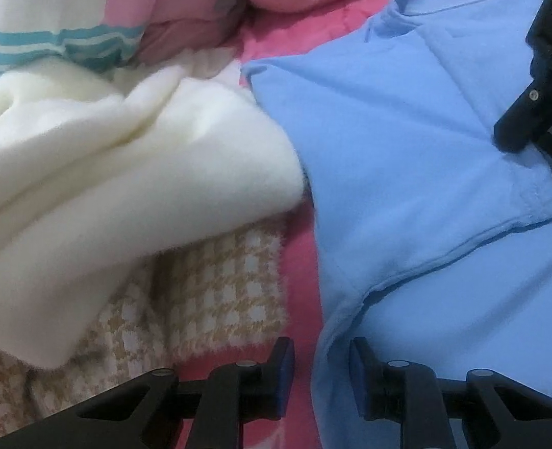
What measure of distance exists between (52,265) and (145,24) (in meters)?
0.25

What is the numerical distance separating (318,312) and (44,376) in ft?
0.50

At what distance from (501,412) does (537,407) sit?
1.0 centimetres

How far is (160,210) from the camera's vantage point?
0.17 meters

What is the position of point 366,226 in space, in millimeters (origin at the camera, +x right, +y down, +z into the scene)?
(41, 0, 168)

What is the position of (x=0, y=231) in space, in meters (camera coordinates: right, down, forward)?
(-0.133, 0.000, 0.146)

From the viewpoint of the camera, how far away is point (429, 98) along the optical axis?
7.55 inches

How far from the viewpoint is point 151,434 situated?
68 millimetres

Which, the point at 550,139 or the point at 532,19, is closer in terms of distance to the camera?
the point at 550,139

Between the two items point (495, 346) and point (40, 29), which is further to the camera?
point (40, 29)

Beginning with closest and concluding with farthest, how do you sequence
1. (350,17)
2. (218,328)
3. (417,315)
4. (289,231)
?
(417,315) < (218,328) < (289,231) < (350,17)

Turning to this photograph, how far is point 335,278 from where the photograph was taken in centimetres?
16.2

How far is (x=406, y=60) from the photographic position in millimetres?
217

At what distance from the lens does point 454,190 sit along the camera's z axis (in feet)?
0.52

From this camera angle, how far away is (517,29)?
0.658 ft

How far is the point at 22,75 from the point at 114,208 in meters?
0.20

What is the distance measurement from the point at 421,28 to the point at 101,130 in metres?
0.22

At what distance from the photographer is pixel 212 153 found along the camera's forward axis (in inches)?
7.41

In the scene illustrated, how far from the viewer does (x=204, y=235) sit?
0.18 metres

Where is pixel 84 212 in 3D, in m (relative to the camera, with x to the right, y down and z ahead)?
(-0.089, -0.007, 0.159)

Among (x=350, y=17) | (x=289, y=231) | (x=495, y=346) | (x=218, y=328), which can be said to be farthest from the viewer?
(x=350, y=17)

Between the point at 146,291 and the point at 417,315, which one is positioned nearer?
the point at 417,315

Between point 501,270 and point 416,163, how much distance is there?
0.07 metres
